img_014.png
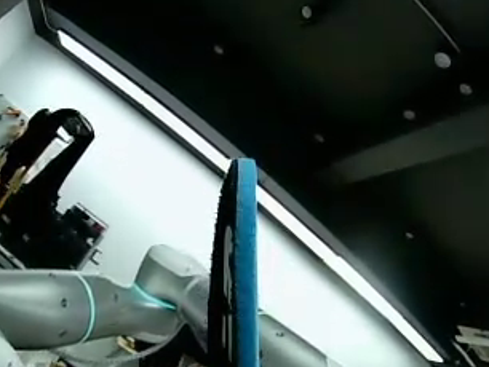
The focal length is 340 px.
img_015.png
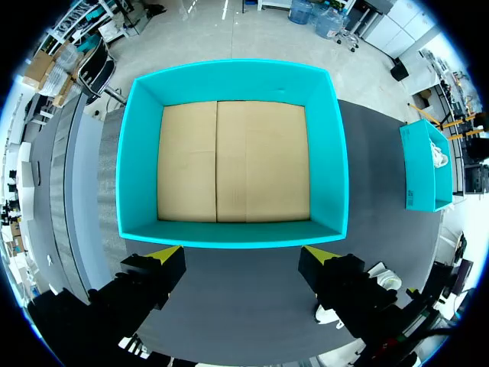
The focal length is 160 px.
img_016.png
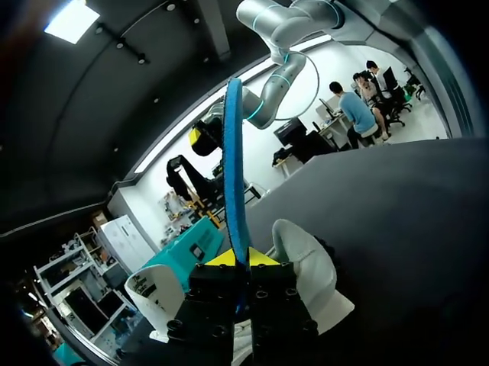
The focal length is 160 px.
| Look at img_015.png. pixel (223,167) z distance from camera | 0.3 metres. |
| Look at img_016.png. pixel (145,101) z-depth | 2.4 metres. |
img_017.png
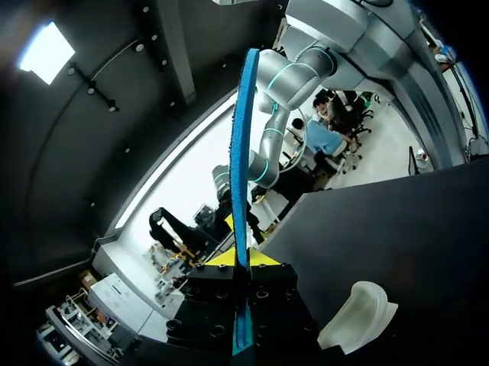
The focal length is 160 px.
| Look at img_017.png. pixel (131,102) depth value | 1.9 metres. |
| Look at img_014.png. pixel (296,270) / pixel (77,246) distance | 2.2 metres. |
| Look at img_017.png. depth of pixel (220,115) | 3.5 metres. |
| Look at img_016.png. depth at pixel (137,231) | 2.8 metres. |
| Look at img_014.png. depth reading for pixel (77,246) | 2.4 metres. |
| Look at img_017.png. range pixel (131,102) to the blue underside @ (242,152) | 2.9 metres. |
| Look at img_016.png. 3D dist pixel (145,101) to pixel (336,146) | 3.5 metres. |
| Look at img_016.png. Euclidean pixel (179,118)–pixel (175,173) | 1.2 metres. |
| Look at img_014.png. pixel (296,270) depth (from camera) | 3.5 metres. |
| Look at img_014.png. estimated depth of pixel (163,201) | 3.1 metres. |
